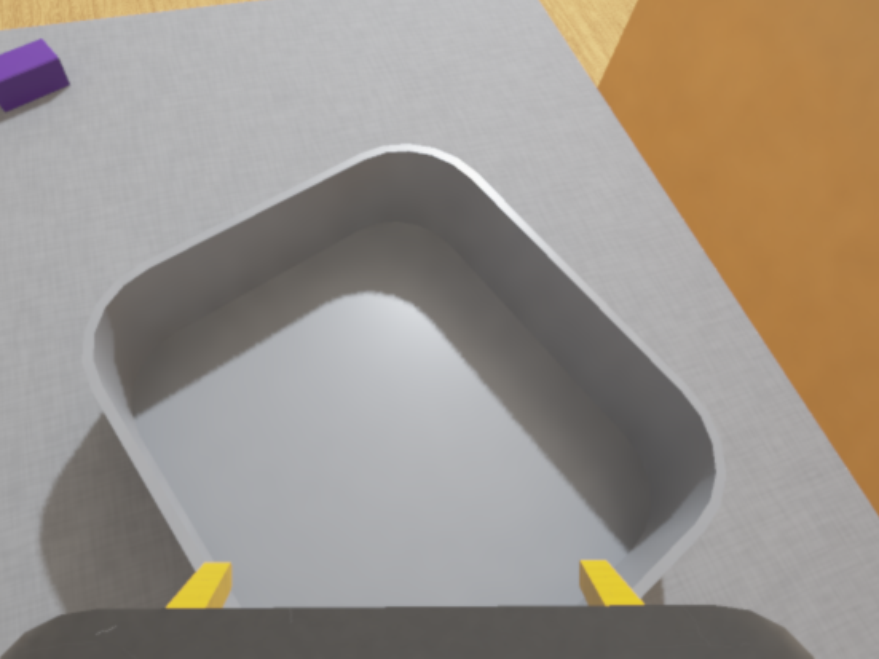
Approach-axis distance from fingertips to the point at (474, 520), please. Measure in cm. Digits only. 29.0
Determine the left-right offset of the point at (429, 240) from the fingertips. Measure in cm. Digits only. Count right as positive. 2.0
how far is the bin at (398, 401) away from the gripper tips
Measure in cm. Digits only. 33.4
Is the gripper going to be short of the point at (670, 505) even after moving 60 centimetres in the direction it points? Yes or no? no
Would you need to slide right to line up with the point at (474, 520)? Yes or no? yes
If you want to line up with the point at (670, 505), is it a left or a right move? right
